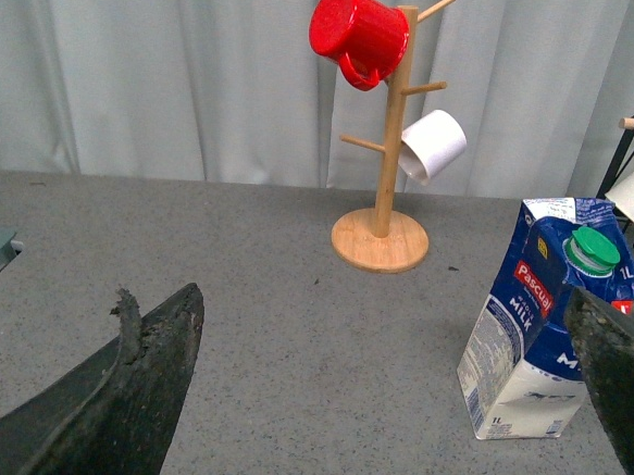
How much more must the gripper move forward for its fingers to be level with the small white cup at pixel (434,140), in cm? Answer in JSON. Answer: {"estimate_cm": 39.7}
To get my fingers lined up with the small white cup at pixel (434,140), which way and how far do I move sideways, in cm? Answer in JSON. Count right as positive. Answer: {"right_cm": 9.8}
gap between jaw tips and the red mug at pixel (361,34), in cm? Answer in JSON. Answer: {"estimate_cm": 32.9}
